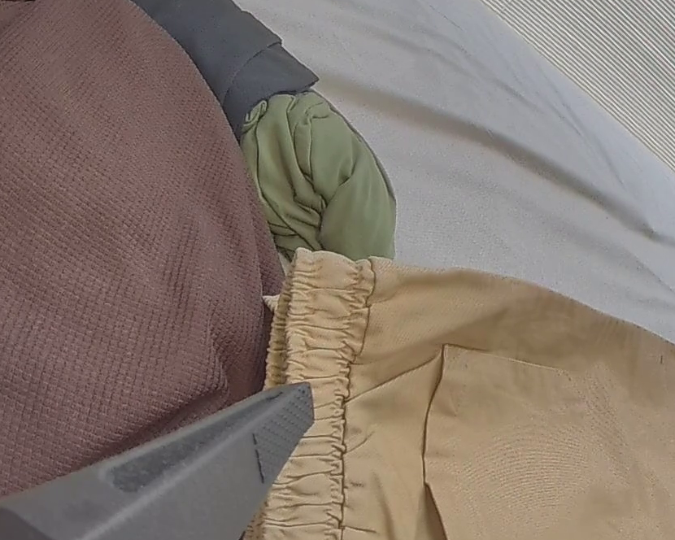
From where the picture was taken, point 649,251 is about 47.5 cm away.
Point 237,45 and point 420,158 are 18.3 cm apart.
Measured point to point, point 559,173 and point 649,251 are 18.5 cm apart.
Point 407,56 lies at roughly 45.8 cm from the camera.
